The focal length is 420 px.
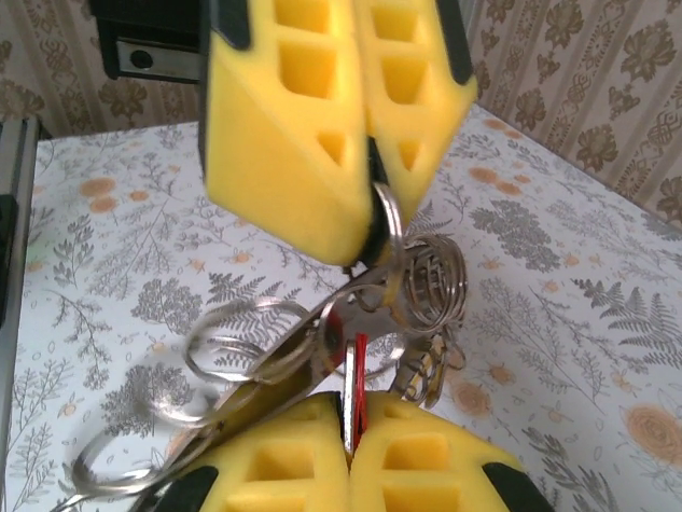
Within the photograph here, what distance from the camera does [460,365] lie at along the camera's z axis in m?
0.346

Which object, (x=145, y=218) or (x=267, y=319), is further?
(x=145, y=218)

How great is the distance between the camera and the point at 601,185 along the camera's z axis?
1.921 feet

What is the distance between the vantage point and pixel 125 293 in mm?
382

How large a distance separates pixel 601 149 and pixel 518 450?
512mm

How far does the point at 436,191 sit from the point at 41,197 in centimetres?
47.3

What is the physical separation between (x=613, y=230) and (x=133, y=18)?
557 mm

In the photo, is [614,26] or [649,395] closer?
[649,395]

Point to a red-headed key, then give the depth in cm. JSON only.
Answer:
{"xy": [359, 359], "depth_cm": 8.1}

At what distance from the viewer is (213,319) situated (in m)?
0.367

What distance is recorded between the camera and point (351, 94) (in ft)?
0.233

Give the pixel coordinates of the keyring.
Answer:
(393, 218)

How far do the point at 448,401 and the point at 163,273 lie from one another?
0.930 feet

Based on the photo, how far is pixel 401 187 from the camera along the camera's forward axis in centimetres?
7.0

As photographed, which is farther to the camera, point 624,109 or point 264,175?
point 624,109

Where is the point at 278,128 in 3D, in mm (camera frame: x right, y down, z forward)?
(-10, -20, 65)

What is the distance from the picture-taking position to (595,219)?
523mm

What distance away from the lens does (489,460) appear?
6.2 cm

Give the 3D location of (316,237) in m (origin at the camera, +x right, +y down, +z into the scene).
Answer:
(-0.004, -0.003, 0.074)
